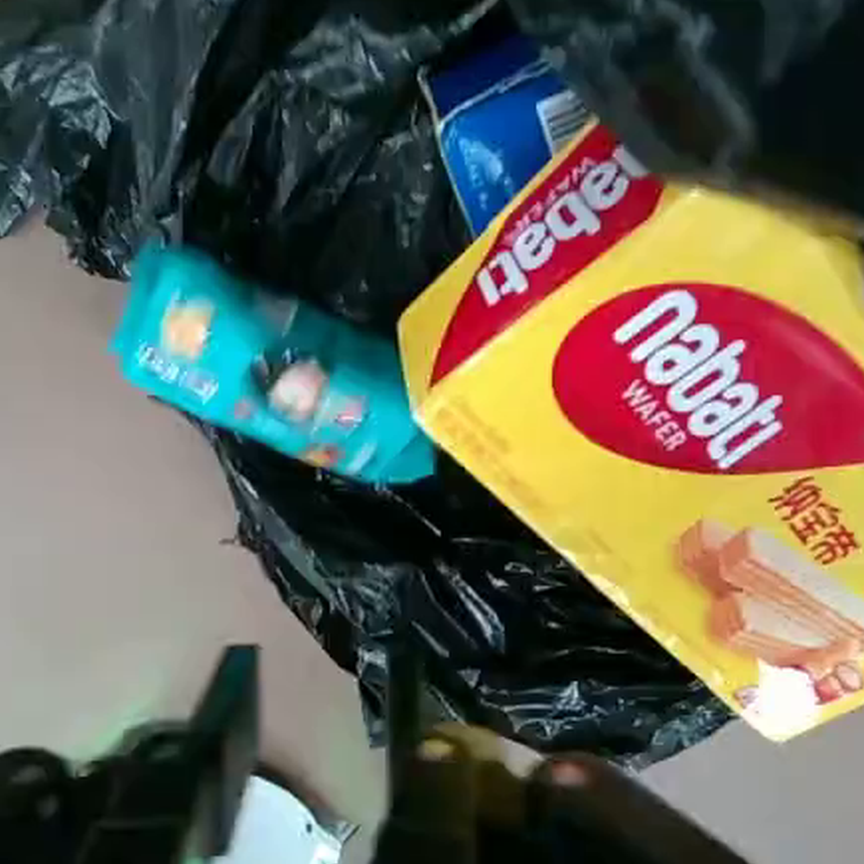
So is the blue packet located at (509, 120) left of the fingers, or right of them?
Right.
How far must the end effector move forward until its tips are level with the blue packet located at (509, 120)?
3.5 cm.
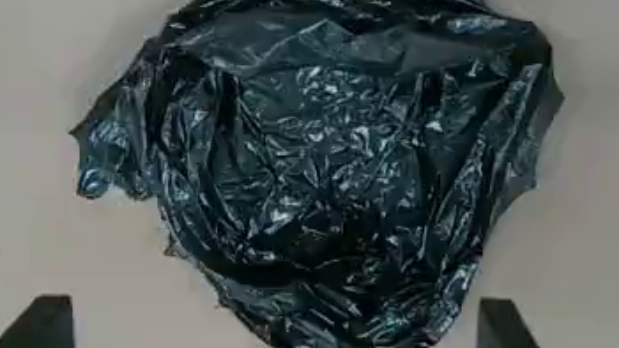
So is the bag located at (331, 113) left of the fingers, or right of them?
Right.
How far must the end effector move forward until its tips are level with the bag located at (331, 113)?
44.1 cm.
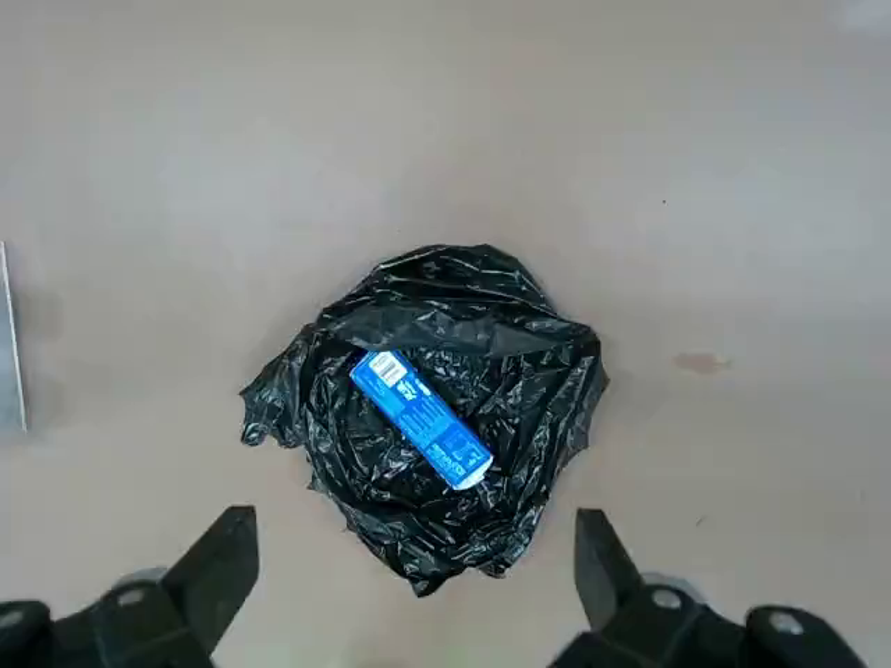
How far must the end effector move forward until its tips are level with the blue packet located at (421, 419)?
42.0 cm.
